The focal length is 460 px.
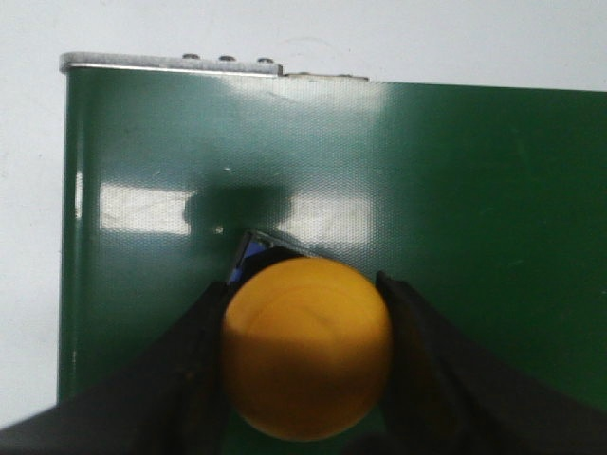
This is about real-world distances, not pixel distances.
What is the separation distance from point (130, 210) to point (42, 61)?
11.8 centimetres

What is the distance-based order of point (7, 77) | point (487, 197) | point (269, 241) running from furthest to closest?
point (7, 77), point (487, 197), point (269, 241)

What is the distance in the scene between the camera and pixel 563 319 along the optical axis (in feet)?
0.606

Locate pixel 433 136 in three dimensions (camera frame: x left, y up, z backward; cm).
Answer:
(-5.0, 2.7, -18.1)

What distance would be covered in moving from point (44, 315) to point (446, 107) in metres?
0.211

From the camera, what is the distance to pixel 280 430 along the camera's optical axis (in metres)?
0.101

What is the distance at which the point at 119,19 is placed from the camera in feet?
0.782

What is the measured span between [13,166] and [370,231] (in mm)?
179

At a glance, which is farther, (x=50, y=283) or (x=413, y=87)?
(x=50, y=283)

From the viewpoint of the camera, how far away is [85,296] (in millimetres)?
168

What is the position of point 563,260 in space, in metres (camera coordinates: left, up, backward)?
(-0.103, -0.021, -0.185)

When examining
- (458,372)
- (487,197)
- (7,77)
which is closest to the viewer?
(458,372)

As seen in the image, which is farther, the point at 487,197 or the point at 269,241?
the point at 487,197

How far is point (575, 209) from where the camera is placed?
0.186 metres

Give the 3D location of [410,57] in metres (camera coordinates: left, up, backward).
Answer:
(-0.058, 0.081, -0.254)

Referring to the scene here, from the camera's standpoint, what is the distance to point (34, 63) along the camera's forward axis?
0.233 meters

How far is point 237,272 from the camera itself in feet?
0.488

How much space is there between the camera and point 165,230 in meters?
0.171

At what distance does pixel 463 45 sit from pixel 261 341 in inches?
8.61

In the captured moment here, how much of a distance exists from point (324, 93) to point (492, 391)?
0.424ft

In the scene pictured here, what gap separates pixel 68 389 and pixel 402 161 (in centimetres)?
14.8

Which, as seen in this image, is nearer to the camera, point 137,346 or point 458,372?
point 458,372

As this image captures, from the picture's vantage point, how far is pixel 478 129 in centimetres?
18.2
